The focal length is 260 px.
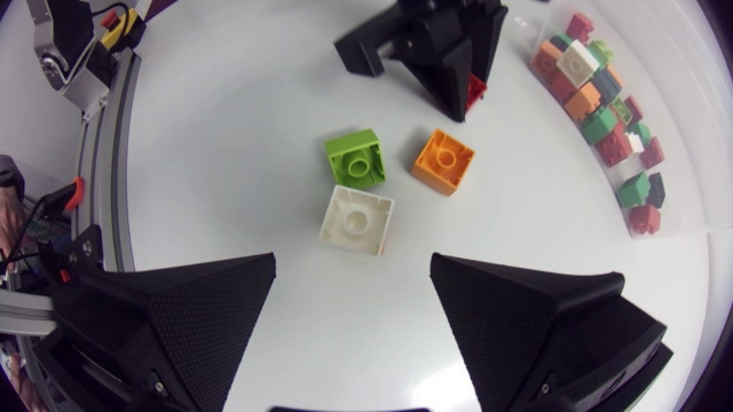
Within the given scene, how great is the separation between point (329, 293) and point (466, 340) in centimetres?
10.6

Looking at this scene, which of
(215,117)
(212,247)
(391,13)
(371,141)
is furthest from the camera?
(215,117)

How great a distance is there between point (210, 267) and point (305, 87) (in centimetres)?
18.1

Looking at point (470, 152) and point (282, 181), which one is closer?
point (470, 152)

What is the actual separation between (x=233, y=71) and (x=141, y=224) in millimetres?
175

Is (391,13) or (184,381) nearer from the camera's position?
(184,381)

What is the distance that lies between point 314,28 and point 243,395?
0.342 metres

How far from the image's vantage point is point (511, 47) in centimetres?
21.5

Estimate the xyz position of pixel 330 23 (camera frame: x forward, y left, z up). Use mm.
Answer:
(231, 27, 178)

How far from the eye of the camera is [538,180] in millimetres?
174

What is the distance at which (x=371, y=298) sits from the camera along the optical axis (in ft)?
0.522

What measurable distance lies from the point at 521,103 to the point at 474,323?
0.210 m

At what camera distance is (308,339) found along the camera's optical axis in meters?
0.153

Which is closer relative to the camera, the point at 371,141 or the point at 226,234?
the point at 371,141

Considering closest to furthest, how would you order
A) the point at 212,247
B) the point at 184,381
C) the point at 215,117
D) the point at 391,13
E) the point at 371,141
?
the point at 184,381 → the point at 391,13 → the point at 371,141 → the point at 212,247 → the point at 215,117

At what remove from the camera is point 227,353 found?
62mm

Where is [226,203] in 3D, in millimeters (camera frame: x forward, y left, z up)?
(182, 99, -8)

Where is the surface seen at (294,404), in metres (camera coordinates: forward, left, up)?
(0.138, 0.044, -0.152)

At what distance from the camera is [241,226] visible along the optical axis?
0.177 m

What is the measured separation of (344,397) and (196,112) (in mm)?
273

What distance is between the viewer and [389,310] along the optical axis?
0.512 ft

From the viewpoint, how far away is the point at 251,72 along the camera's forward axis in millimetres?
217

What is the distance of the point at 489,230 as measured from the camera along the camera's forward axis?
6.56 inches
